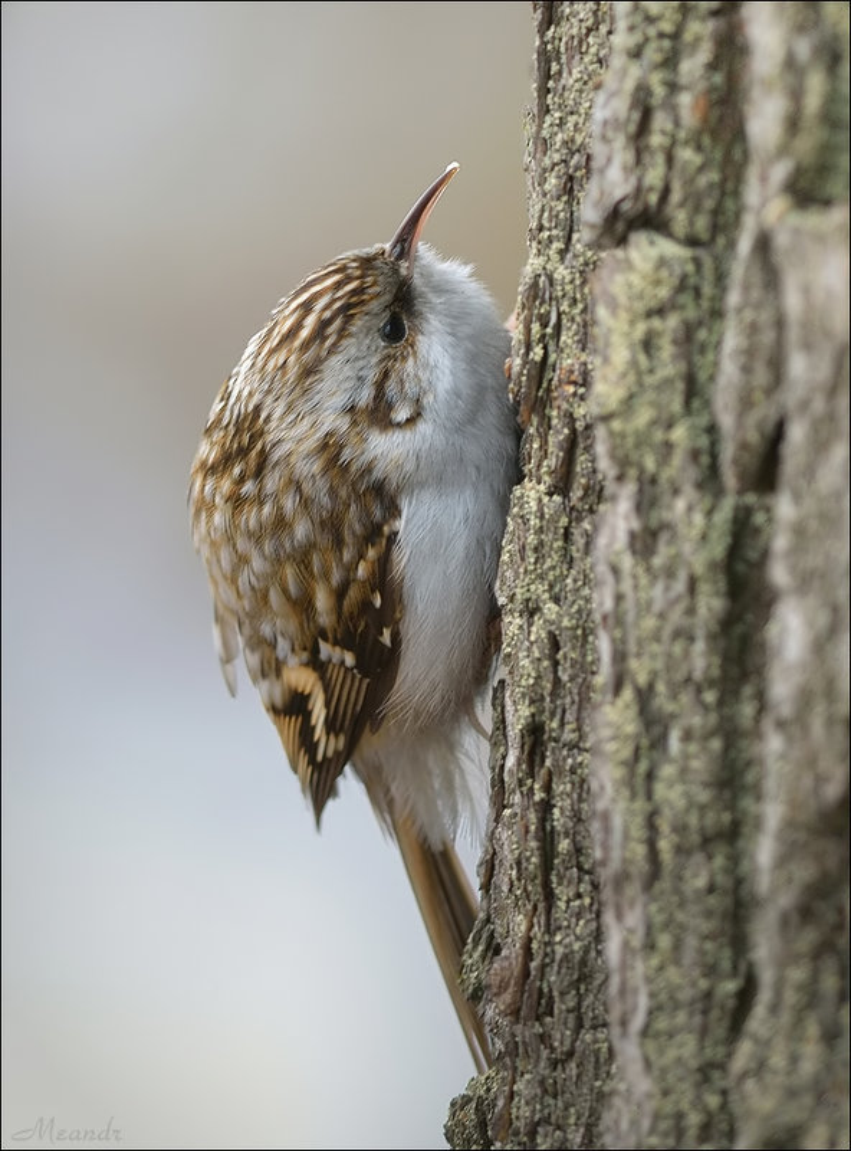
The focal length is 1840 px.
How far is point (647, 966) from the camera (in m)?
0.177
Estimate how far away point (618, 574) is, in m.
0.178
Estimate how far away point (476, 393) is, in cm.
22.8
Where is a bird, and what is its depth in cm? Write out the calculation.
Pixel: (368, 544)
Edge pixels: (354, 256), (483, 1069)
Size in the image = √((483 - 354)² + (1069 - 256)²) = 823 px
True size ≈ 10.7 cm
Depth = focal length × true size / size in the image = 1840 × 10.7 / 823 = 23.9 cm
